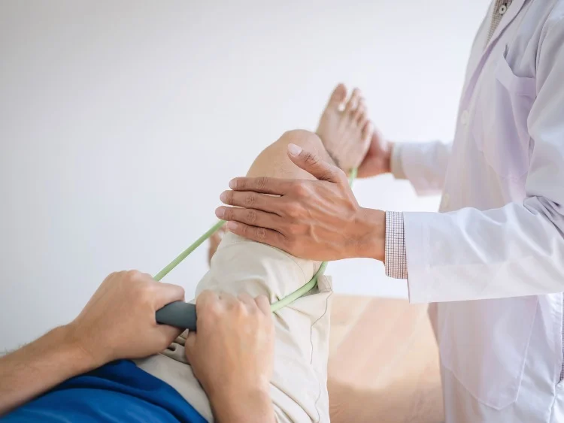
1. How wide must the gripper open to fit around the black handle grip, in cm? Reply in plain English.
To grasp the black handle grip, the gripper must open about 2.8 cm.
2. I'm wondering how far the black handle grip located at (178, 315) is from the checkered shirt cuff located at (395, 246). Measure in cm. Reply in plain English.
Straight-line distance, the checkered shirt cuff located at (395, 246) to the black handle grip located at (178, 315): 27.9 cm.
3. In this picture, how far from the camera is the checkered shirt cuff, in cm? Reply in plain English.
The checkered shirt cuff appears at a camera distance of 104.2 cm.
